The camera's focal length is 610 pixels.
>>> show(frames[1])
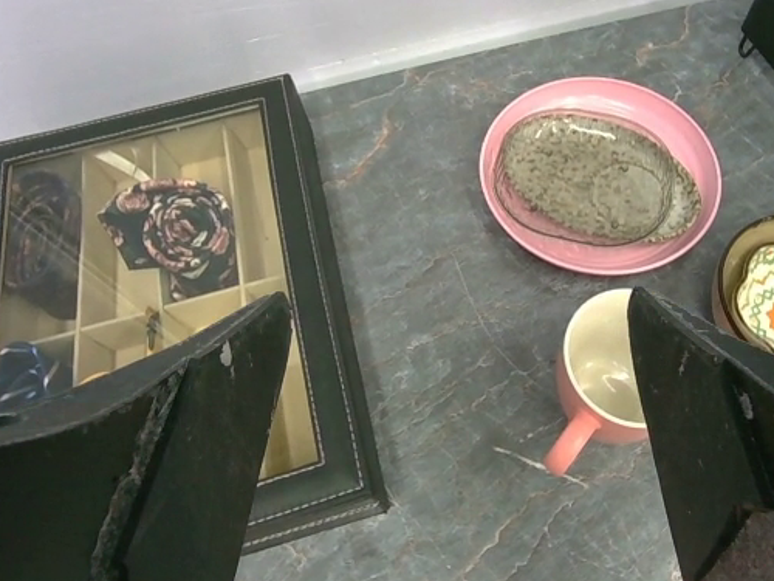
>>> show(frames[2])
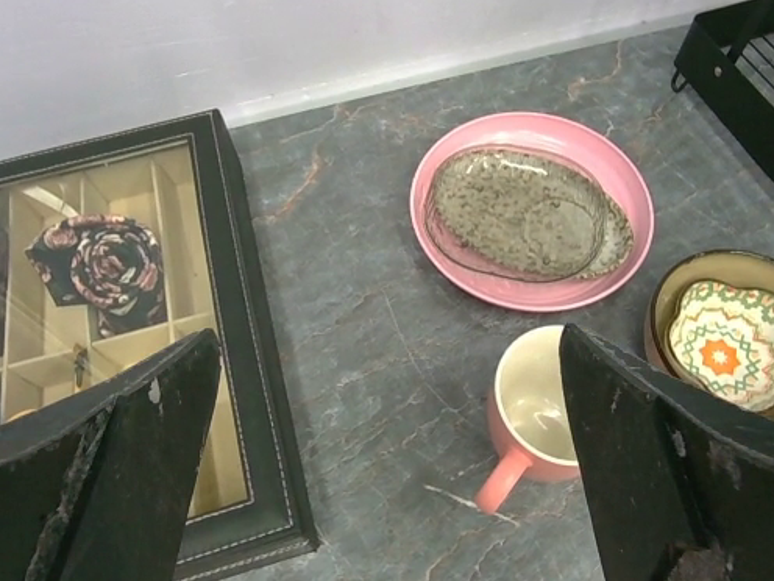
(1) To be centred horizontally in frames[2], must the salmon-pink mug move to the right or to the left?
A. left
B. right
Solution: A
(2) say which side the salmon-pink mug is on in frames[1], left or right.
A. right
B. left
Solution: A
